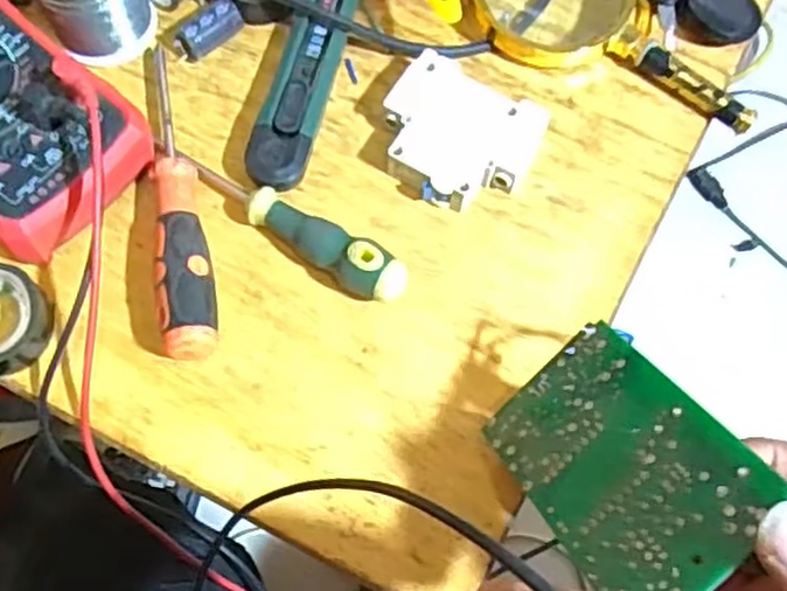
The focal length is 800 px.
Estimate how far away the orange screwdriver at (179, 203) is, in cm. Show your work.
Edge pixels: (162, 46), (193, 360)
Actual span across the line of sight: about 15.0 cm
Span in the image = sqrt((193 - 162)^2 + (360 - 46)^2) = 316 px
Depth = focal length * actual span / span in the image = 800 * 15.0 / 316 = 38.0 cm
